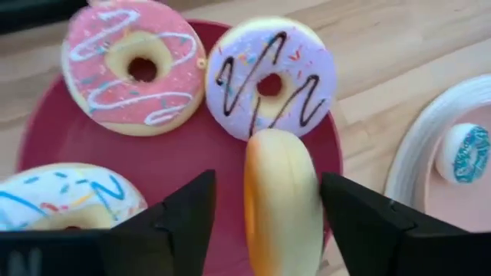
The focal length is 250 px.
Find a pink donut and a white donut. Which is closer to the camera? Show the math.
Pink donut: at (123, 31), depth ≈ 13.2 cm
White donut: at (462, 154), depth ≈ 18.4 cm
Compare the depths: 13.2 < 18.4
Closer to the camera: pink donut
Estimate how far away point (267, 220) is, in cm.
9.6
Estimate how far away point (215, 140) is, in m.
0.180
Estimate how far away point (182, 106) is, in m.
0.147
